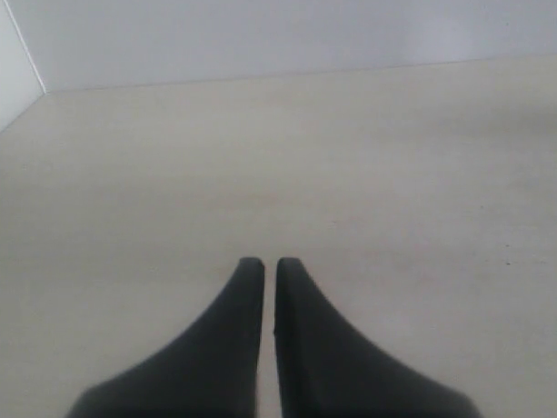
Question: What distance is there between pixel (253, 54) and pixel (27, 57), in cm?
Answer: 33.3 centimeters

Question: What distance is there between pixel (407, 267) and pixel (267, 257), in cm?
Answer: 11.0 centimeters

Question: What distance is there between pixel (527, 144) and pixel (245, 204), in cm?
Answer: 29.2 centimeters

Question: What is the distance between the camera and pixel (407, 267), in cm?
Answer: 34.7 centimeters

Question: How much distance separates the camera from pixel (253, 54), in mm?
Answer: 634 millimeters

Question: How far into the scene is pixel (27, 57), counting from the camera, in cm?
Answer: 65.2 centimeters

